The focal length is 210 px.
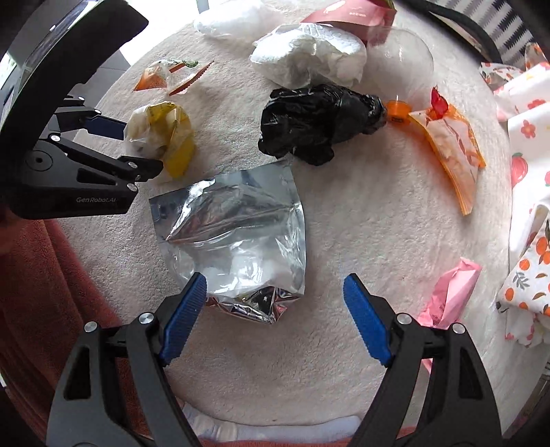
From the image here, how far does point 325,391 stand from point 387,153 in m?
0.252

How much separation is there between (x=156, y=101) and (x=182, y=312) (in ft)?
0.783

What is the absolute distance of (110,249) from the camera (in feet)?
0.560

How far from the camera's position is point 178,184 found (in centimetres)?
18.1

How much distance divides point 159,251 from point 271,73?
0.660ft

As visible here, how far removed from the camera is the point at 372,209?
0.182 metres

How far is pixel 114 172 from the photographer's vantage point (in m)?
0.100

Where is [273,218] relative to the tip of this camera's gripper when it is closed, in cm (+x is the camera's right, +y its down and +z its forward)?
(-0.2, -3.9, 3.8)

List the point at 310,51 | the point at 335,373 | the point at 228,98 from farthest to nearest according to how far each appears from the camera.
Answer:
the point at 228,98 > the point at 335,373 > the point at 310,51

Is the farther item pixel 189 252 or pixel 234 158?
pixel 234 158

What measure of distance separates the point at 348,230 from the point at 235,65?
23.0 centimetres

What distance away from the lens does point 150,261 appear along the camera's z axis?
0.559 ft

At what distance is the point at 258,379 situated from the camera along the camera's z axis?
0.157 metres

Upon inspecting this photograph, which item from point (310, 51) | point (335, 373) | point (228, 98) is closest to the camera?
point (310, 51)

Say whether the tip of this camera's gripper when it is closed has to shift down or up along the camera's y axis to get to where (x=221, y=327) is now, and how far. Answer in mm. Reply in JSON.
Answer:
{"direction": "down", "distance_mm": 56}

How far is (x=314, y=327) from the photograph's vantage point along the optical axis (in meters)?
0.166

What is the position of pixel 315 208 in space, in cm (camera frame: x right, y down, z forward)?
(3.5, -1.1, 18.0)

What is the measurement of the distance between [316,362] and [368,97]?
23.7 centimetres

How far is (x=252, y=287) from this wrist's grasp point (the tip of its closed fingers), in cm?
2.5

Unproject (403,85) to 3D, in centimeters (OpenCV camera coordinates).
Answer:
(18.1, -19.0, 20.9)

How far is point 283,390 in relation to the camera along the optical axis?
6.12 inches

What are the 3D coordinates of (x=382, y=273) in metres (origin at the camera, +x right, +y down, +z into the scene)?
(0.100, 0.048, 0.174)

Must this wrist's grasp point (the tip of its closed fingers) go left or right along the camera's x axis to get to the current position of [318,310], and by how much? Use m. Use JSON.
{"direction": "right", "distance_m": 0.037}

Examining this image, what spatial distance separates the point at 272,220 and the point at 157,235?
0.344 feet

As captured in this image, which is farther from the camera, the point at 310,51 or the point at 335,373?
the point at 335,373

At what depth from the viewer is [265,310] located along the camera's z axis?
0.145 m
